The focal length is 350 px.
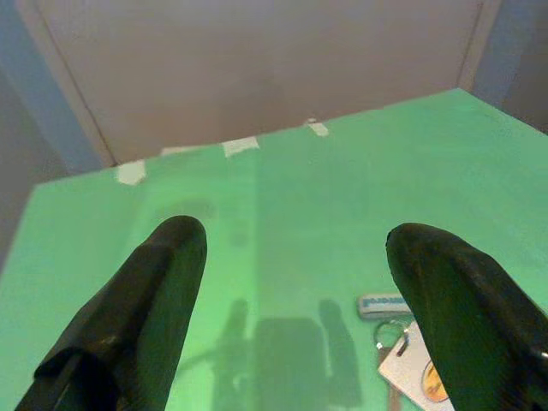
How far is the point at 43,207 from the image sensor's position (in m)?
0.39

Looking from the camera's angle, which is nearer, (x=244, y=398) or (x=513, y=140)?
(x=244, y=398)

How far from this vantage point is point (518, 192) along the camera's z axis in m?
0.35

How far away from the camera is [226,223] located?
0.35m

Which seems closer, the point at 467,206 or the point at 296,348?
the point at 296,348

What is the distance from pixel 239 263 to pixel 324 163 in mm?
163

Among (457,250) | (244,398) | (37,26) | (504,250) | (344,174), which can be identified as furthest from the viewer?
(37,26)

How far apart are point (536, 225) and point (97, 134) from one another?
868mm

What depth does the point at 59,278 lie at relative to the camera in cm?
31.7

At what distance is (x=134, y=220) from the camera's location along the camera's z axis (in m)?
0.36

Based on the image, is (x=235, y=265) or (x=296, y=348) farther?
(x=235, y=265)

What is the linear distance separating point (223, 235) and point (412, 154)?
23.7cm

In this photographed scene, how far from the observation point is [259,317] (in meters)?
0.28

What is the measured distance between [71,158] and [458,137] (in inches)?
34.25

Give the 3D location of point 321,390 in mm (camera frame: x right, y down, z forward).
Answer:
(29, 124, 236)

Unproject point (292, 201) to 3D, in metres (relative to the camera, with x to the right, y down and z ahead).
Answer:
(0.015, -0.006, 0.366)

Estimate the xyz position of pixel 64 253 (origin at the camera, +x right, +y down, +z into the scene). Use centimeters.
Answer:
(-20.8, 4.4, 33.8)

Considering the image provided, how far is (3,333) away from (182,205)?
18.4cm

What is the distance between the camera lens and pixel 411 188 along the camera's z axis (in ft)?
1.20

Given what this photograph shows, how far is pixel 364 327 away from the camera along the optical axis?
0.26m

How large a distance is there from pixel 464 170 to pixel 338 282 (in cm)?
20.4

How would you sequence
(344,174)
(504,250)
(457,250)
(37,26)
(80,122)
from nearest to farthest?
(457,250) → (504,250) → (344,174) → (37,26) → (80,122)

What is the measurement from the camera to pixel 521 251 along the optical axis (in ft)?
0.99
